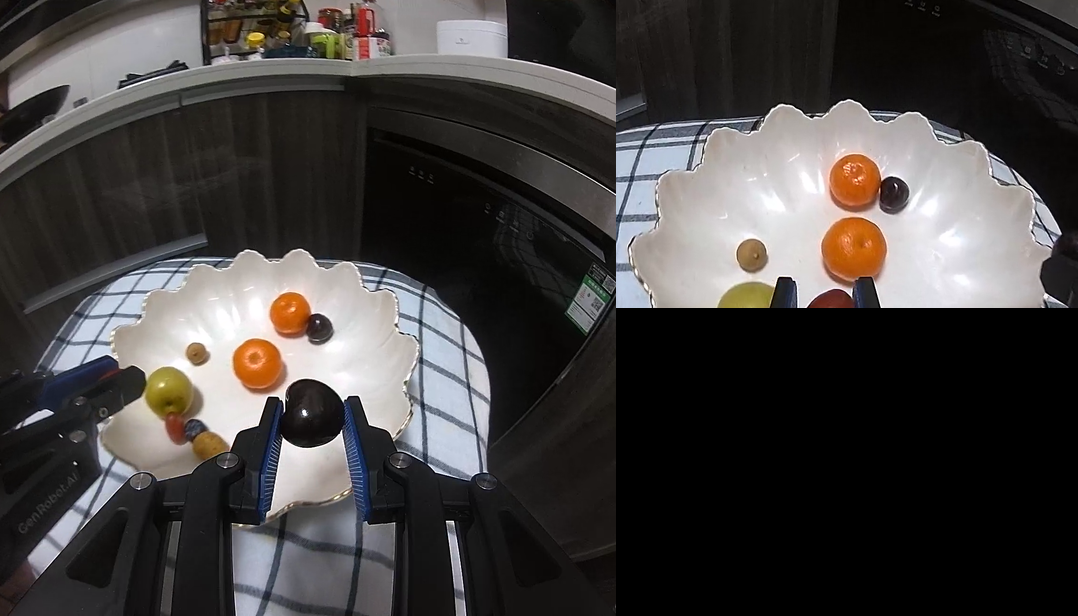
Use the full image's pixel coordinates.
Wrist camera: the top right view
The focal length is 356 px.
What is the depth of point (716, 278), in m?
0.243
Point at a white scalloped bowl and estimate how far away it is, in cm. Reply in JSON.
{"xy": [978, 221], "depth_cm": 27.3}
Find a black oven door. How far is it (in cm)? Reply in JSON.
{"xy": [1002, 82], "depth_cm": 45.8}
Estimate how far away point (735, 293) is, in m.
0.198
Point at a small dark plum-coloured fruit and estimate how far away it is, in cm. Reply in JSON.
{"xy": [893, 193], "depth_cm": 29.8}
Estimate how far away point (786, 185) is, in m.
0.306
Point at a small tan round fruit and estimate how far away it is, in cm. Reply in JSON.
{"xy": [751, 254], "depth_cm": 25.1}
